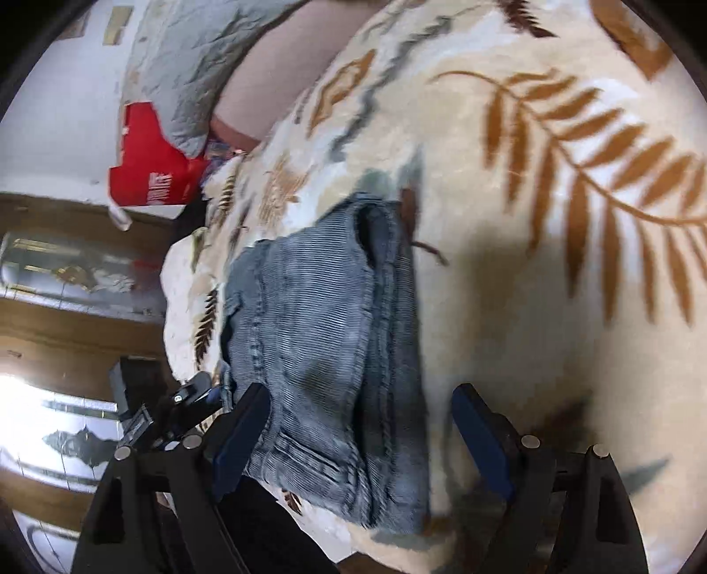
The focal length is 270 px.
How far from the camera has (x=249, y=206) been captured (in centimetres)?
43.1

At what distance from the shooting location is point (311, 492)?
0.130m

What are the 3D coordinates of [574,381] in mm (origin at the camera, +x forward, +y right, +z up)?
(75, 81, -26)

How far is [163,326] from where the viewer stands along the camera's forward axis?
3.667ft

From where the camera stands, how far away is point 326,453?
5.34 inches

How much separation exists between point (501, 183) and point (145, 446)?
0.348 metres

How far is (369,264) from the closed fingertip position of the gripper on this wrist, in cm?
6.0

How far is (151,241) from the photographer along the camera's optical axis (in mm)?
1116

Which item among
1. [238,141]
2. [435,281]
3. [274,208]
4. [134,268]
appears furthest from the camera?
[134,268]

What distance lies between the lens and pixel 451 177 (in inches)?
4.64

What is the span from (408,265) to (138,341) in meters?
1.403

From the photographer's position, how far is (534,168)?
3.52 inches

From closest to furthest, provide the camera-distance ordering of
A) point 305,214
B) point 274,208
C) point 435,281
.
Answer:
point 435,281
point 305,214
point 274,208

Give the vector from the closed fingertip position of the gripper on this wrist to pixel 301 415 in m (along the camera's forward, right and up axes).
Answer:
(0.023, -0.035, -0.026)

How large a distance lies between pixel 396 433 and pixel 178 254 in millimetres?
830

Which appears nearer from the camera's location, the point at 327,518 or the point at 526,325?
the point at 526,325

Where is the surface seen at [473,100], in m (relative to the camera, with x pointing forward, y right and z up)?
(0.095, 0.057, 0.105)

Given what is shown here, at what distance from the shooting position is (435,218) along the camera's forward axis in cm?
13.1

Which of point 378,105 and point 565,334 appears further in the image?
point 378,105

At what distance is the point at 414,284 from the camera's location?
0.456ft

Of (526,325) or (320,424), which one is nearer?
(526,325)

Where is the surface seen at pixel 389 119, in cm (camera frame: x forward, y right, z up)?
(17.7, 2.5, 15.3)

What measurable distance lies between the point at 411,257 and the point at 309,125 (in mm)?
299

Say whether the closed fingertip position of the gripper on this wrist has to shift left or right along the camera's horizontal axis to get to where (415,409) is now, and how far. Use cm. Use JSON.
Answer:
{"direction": "right", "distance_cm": 2.6}

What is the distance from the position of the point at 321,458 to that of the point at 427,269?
11.8cm

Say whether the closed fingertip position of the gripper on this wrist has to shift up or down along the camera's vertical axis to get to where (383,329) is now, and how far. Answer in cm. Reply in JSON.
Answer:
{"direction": "up", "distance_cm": 2.8}

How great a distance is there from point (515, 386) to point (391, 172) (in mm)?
154
